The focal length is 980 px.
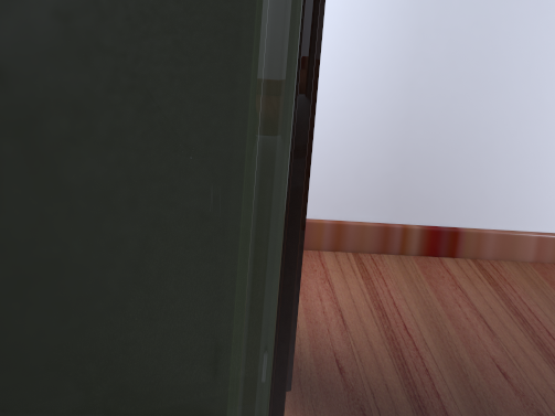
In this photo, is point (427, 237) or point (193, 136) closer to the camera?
point (193, 136)

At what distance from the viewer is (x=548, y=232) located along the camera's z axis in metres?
3.50

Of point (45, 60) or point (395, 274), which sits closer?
point (45, 60)

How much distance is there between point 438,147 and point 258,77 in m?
2.50

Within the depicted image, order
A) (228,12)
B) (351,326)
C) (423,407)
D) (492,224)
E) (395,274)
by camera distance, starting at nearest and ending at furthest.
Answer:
1. (228,12)
2. (423,407)
3. (351,326)
4. (395,274)
5. (492,224)

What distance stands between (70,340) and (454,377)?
1.63 meters

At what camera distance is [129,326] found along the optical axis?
1024mm

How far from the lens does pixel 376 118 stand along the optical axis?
3.35 metres

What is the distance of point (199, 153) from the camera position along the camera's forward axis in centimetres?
98

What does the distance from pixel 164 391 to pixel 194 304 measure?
0.33ft

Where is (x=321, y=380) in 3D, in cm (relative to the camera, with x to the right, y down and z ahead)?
(11, 42, 243)

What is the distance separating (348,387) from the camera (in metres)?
2.39

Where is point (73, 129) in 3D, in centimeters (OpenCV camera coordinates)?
(-20, -8, 97)

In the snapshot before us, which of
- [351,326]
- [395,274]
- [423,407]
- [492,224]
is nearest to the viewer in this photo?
[423,407]

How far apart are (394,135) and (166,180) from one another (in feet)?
8.04

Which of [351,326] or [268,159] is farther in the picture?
[351,326]

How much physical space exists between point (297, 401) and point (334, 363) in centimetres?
25

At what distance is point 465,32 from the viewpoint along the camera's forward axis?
129 inches

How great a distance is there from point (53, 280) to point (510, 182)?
266 cm

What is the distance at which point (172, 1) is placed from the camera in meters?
0.94

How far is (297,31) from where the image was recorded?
95 cm

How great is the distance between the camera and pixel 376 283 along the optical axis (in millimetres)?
3158

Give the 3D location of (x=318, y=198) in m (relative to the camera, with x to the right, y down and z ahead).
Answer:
(0.14, -0.03, 3.42)
